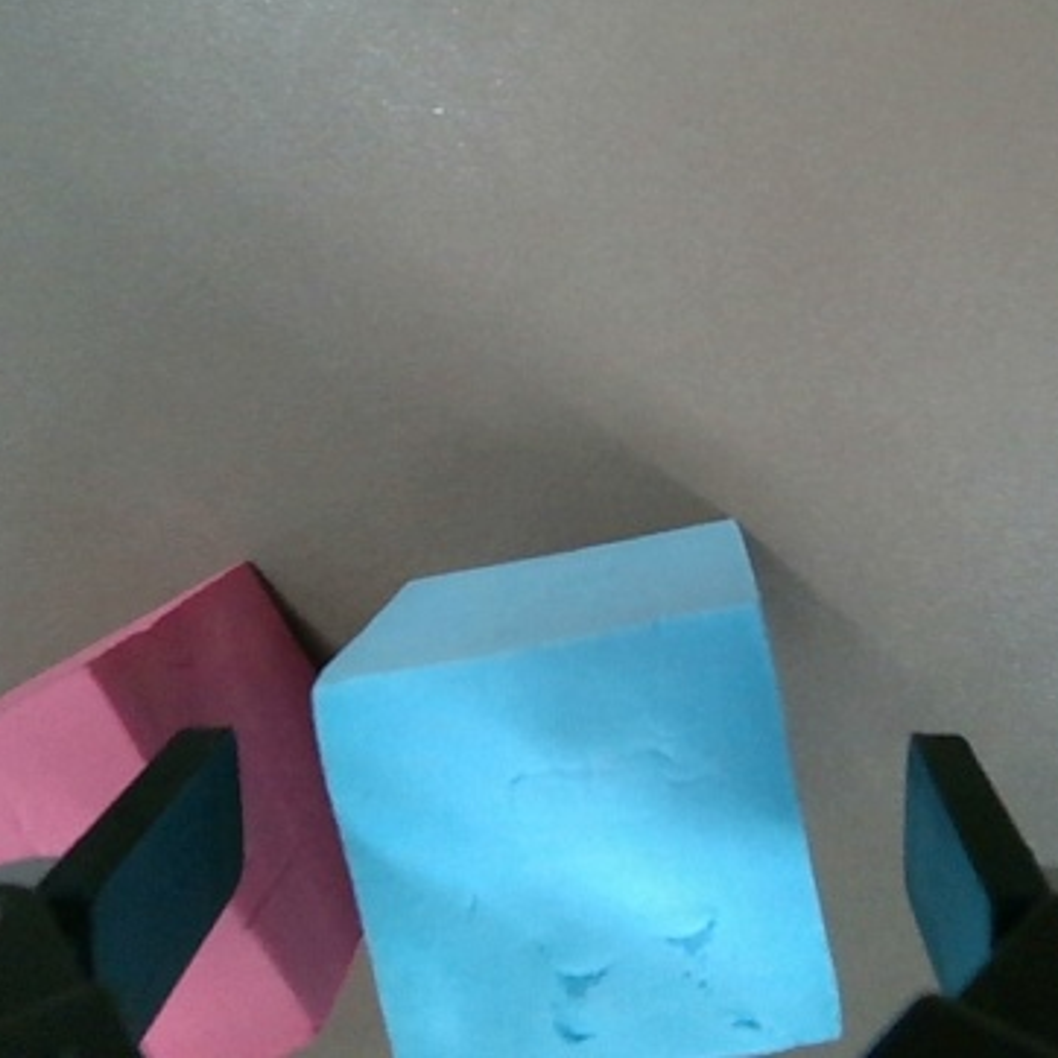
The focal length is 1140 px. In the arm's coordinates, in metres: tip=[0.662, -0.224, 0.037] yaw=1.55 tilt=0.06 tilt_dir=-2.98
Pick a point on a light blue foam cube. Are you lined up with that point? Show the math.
Light blue foam cube: pixel (577, 828)
Spot straight below the gripper: (572, 797)
Offset right in the picture ≈ 0.002 m
Offset up in the picture ≈ 0.003 m
Picture right, in the arm's axes = (cos(yaw), sin(yaw)) = (cos(1.55), sin(1.55)) = (0.021, 1.000)
Picture up, in the arm's axes = (-sin(yaw), cos(yaw)) = (-1.000, 0.021)
Move = offset right × picture right + offset up × picture up = 0.002 × (0.021, 1.000) + 0.003 × (-1.000, 0.021) = (-0.003, 0.002) m
Goal = tip + move = (0.662, -0.224) + (-0.003, 0.002) = (0.659, -0.222) m
Length of the move = √((-0.003)² + 0.002²) = 0.004 m
Lined up (within 0.02 m)? 0.004 < 0.02, so yes
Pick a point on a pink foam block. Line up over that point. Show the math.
Pink foam block: pixel (21, 784)
Spot straight below the gripper: (572, 797)
Offset right in the picture ≈ -0.071 m
Offset up in the picture ≈ 0.009 m
Picture right, in the arm's axes = (cos(yaw), sin(yaw)) = (cos(1.55), sin(1.55)) = (0.021, 1.000)
Picture up, in the arm's axes = (-sin(yaw), cos(yaw)) = (-1.000, 0.021)
Move = offset right × picture right + offset up × picture up = -0.071 × (0.021, 1.000) + 0.009 × (-1.000, 0.021) = (-0.010, -0.071) m
Goal = tip + move = (0.662, -0.224) + (-0.010, -0.071) = (0.652, -0.295) m
Length of the move = √((-0.010)² + (-0.071)²) = 0.072 m
Lined up already (within 0.02 m)? 0.072 ≥ 0.02, so no
